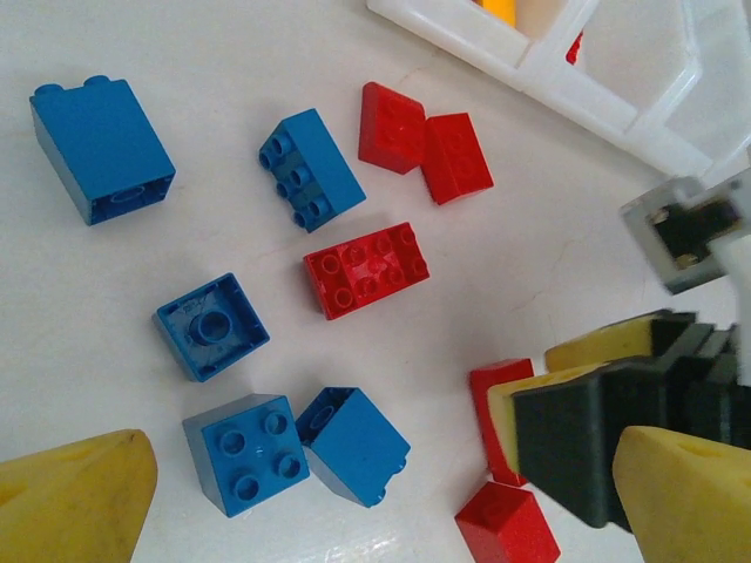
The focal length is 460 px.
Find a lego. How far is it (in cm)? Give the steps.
Location: (209, 327)
Endpoints: (171, 351), (249, 305)
Span in the image = sqrt((249 - 171)^2 + (351 - 305)^2) = 91 px
True span: about 3.3 cm
Distance from the camera = focal length * true span / span in the image = 460 * 3.3 / 91 = 16.7 cm
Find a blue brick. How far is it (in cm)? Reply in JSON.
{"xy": [100, 143], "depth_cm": 15.9}
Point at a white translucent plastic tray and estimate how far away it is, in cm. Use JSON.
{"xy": [658, 82], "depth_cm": 34.2}
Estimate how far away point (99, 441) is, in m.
0.085
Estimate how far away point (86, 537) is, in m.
0.074
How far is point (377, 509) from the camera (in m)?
0.222
